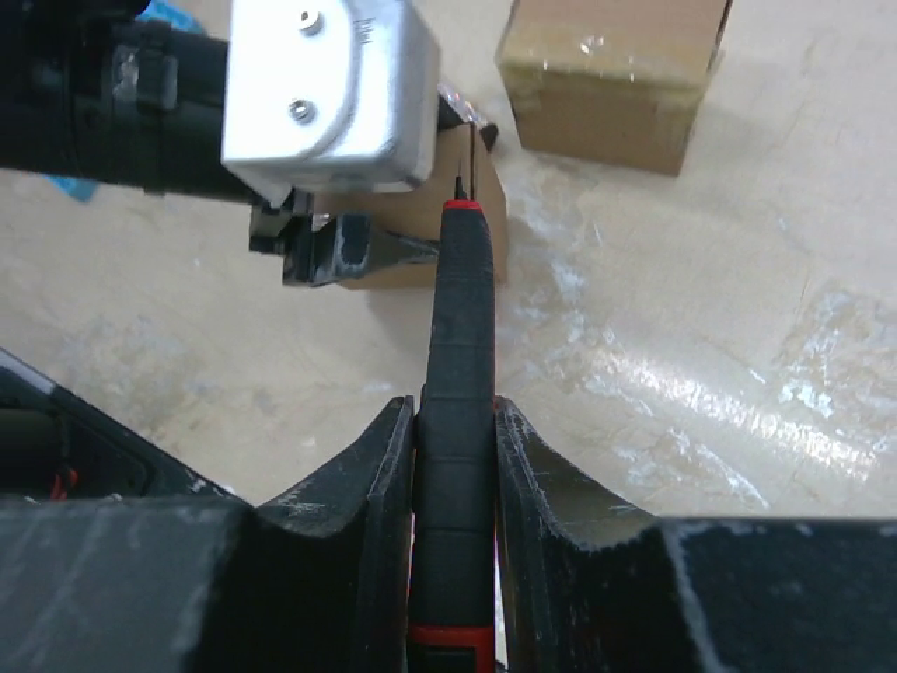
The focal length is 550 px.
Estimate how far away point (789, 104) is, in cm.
35.8
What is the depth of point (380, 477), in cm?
9.1
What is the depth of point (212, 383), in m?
0.424
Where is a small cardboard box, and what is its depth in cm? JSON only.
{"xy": [606, 77], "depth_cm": 28.8}
